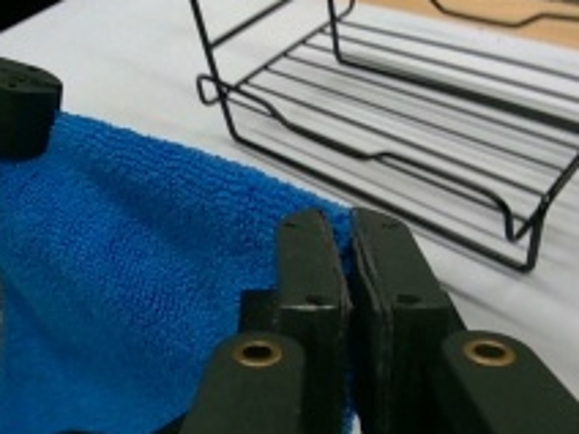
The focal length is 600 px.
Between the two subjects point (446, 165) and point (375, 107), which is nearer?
point (446, 165)

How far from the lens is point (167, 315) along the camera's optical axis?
0.545 feet

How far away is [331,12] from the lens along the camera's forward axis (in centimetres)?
39.4

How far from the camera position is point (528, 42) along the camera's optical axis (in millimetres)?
406

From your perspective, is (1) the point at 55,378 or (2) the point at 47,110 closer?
(2) the point at 47,110

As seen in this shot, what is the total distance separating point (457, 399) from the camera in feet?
0.209

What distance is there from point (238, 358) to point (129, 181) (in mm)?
110

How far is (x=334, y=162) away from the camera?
0.346 metres

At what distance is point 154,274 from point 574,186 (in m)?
0.227

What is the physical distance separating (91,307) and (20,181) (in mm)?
45

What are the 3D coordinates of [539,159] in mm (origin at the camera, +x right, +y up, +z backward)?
(134, 31, -319)

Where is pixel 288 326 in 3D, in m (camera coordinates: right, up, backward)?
(0.000, -0.014, -0.076)

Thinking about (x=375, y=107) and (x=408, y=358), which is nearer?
(x=408, y=358)

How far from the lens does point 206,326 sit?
161mm

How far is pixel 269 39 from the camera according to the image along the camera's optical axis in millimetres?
470

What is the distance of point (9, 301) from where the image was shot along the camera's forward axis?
20.7 centimetres

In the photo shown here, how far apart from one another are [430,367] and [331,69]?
1.210 ft

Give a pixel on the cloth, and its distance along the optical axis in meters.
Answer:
[129,287], 0.170 meters
